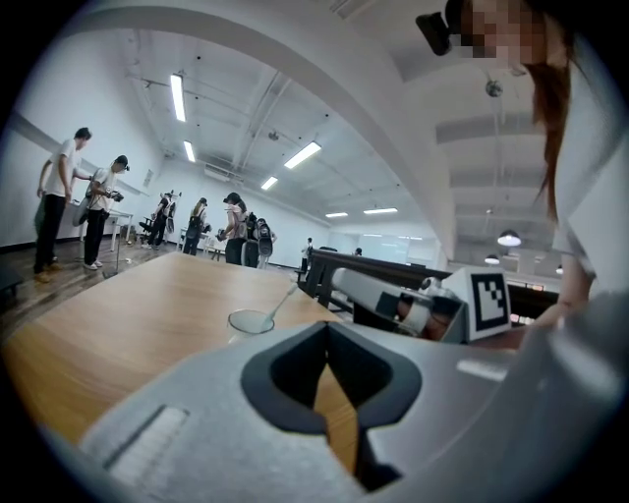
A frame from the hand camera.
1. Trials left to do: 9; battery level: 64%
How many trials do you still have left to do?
9 trials
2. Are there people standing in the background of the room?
Yes, several people are standing in the background.
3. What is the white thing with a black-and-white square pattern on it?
It is a block with a printed visual marker on it.
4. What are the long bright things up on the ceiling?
Ceiling lights
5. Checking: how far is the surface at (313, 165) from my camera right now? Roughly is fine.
368 cm.
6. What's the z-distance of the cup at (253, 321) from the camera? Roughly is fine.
21 cm.
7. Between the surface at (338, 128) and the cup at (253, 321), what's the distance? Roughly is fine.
315 cm.
